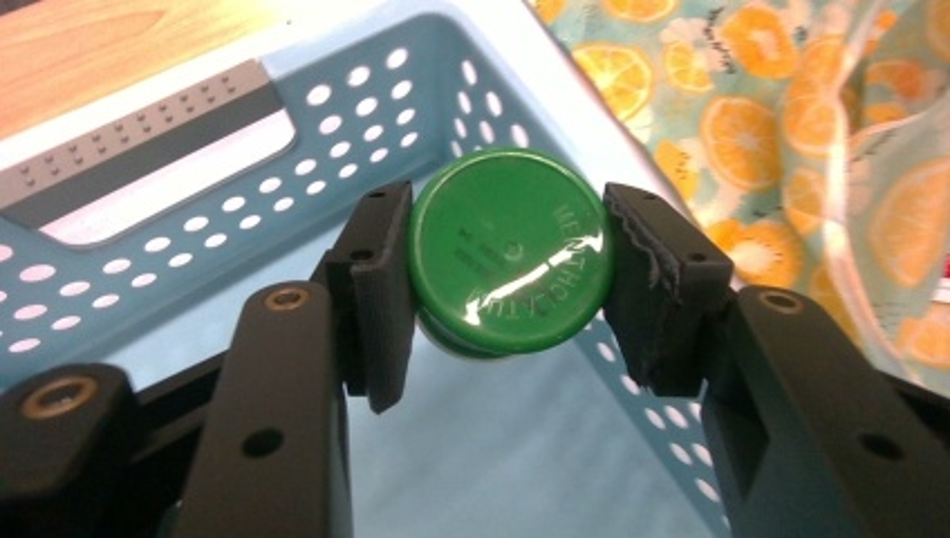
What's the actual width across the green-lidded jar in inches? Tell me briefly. Maybe 1.4 inches.
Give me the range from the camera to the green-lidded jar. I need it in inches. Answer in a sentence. The camera is 3.4 inches from the green-lidded jar.
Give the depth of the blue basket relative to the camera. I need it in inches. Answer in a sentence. The depth is 7.0 inches.
